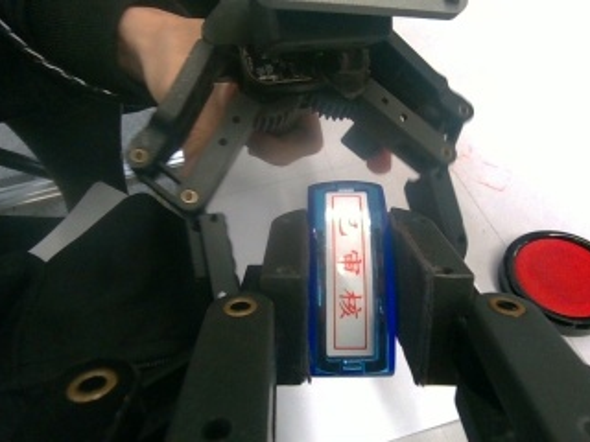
Q: Range to the surface at (458,284)?
A: It's roughly 2.8 in from the lens.
Q: the surface at (450,396) vs the surface at (150,310), which is further away
A: The surface at (150,310) lies farther out.
Q: Does the surface at (26,190) appear deeper in the image than the surface at (117,197)?
A: Yes
Q: need distance the surface at (117,197) to the surface at (587,115)
A: Straight line: 17.2 in.
Q: From the camera's point of view, is the surface at (587,115) or the surface at (476,334) farther away?
A: The surface at (587,115) is the farther one.
Q: Say how far the surface at (450,396) is from the surface at (458,284).
A: About 6.9 in apart.
Q: I'd like to know the distance between the surface at (150,310) and the surface at (26,190).
A: Roughly 58.1 in.
